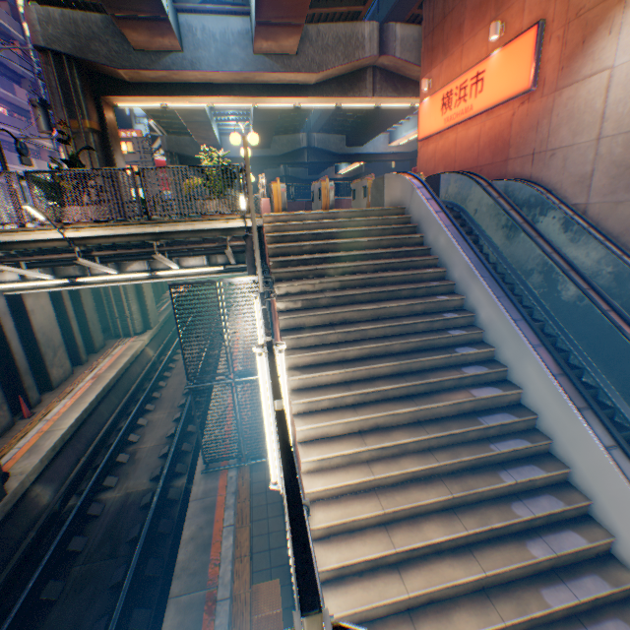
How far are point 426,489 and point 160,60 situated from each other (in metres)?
19.8

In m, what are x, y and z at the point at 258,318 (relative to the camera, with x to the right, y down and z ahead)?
(-1.06, 0.06, 5.89)

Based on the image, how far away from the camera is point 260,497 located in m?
7.28

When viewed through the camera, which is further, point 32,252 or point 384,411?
point 32,252

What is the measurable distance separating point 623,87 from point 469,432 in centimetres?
875

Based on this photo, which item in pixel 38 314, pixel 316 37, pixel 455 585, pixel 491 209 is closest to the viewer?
pixel 455 585

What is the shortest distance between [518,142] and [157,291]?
87.8 feet

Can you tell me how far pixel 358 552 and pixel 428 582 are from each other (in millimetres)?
878

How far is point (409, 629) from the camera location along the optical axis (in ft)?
11.9

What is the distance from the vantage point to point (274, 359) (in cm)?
286

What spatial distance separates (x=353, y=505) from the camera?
435cm

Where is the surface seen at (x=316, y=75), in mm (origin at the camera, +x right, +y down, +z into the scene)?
(76, -12377, 16266)

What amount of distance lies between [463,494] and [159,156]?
54364 mm

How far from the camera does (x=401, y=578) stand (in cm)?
389

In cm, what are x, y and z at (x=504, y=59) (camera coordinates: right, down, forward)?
(606, -817, 1007)

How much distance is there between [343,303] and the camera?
6664 mm

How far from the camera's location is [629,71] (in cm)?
709

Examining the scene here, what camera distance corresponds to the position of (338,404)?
5281 millimetres

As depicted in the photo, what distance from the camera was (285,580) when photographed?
559 cm

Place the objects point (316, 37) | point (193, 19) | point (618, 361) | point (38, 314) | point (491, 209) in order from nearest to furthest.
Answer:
point (618, 361), point (491, 209), point (38, 314), point (193, 19), point (316, 37)

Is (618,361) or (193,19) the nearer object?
(618,361)

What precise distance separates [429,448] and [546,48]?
11.4 m

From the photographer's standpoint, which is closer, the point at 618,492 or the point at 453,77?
the point at 618,492
